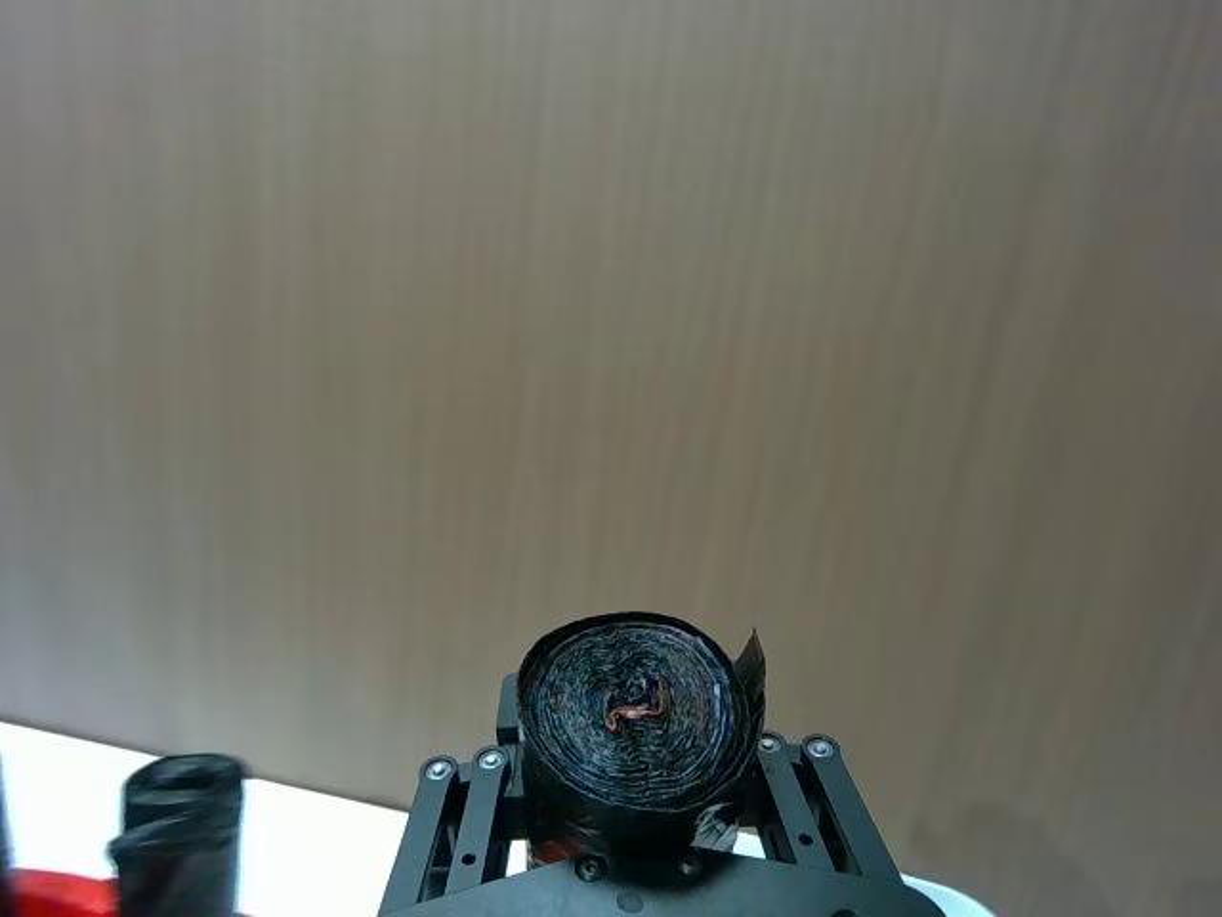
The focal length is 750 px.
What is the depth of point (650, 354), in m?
0.400
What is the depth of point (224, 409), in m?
0.450
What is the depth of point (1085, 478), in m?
0.381
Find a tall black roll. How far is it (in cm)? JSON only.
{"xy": [642, 721], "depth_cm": 13.0}
